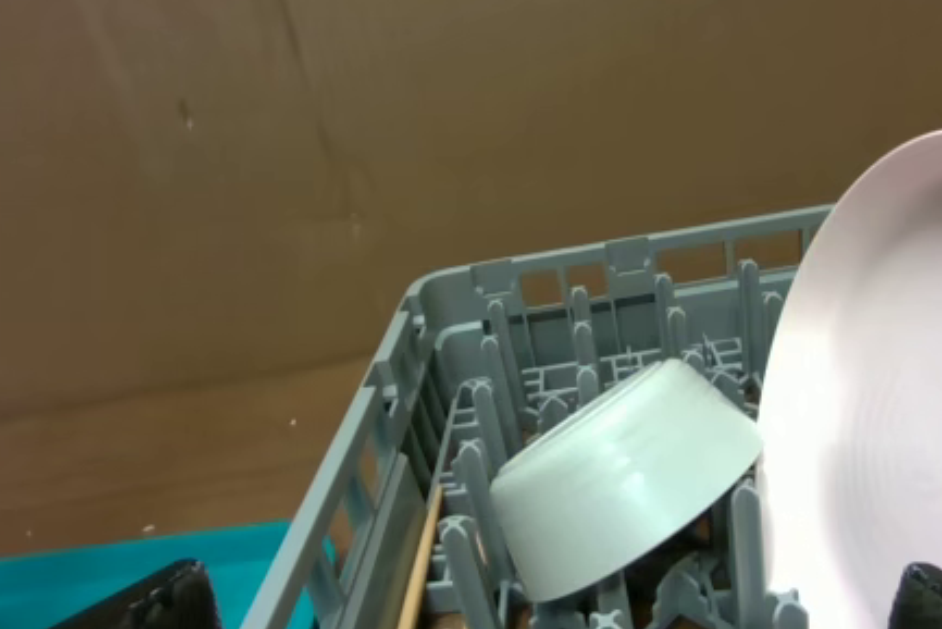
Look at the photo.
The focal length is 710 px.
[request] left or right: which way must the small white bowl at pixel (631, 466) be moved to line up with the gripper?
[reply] Left.
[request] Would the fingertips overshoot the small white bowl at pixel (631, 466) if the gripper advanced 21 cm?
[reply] Yes.
